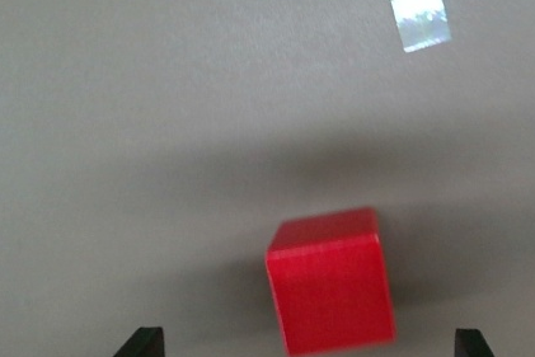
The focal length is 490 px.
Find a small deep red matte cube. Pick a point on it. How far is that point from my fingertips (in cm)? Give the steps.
Where the fingertips would meet: pixel (311, 340), depth ≈ 16.4 cm
Small deep red matte cube: pixel (325, 259), depth ≈ 20.5 cm
Ahead = object depth - fingertip depth = 20.5 - 16.4 = 4.1 cm
Right of the fingertips ≈ 0.4 cm
Down from the fingertips ≈ -1.8 cm
Distance = √(ahead² + right² + down²) = √(4.1² + 0.4² + (-1.8)²) = 4.5 cm
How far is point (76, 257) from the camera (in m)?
0.253
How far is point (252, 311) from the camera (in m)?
0.257
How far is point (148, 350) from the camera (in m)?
0.136
